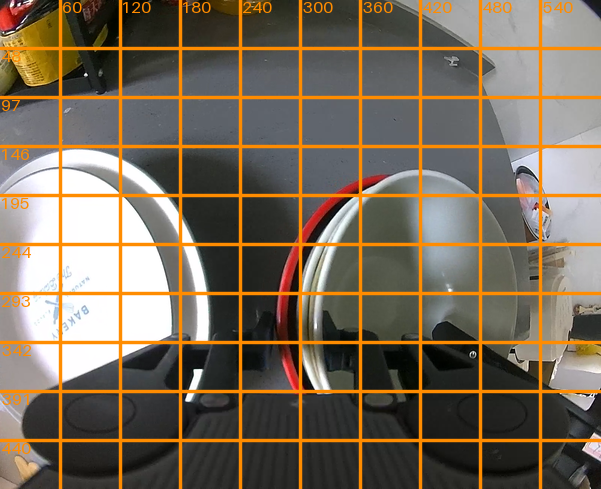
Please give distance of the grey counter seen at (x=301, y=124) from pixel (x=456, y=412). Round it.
25 centimeters

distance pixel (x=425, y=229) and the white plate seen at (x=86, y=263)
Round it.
23 centimeters

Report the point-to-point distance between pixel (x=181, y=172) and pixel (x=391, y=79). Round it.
27 centimeters

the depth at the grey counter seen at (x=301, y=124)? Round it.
24 centimeters

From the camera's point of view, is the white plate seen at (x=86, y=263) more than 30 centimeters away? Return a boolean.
false

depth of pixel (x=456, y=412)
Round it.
5 centimeters

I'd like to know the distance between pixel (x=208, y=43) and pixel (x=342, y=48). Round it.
16 centimeters

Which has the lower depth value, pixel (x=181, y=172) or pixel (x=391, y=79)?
pixel (x=181, y=172)

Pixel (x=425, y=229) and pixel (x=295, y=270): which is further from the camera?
pixel (x=425, y=229)

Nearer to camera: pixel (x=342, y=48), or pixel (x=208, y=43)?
pixel (x=208, y=43)

